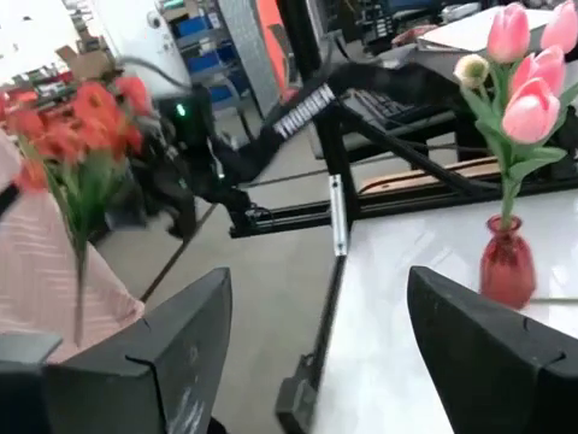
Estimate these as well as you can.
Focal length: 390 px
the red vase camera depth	44.7 centimeters
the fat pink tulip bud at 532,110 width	3.6 centimeters
